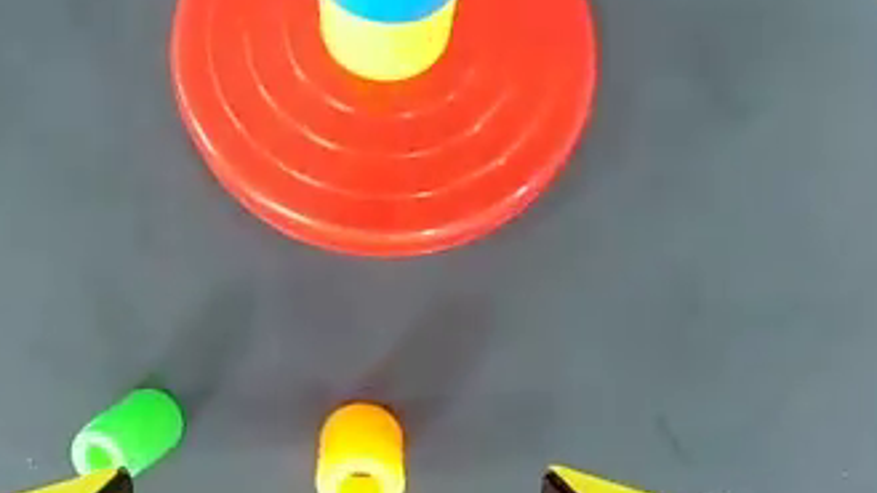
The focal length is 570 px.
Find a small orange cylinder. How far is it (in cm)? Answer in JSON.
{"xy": [363, 451], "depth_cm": 17.5}
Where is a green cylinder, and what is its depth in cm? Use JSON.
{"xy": [137, 430], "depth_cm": 18.9}
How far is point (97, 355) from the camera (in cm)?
22.5
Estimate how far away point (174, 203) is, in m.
0.223
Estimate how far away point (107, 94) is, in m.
0.223
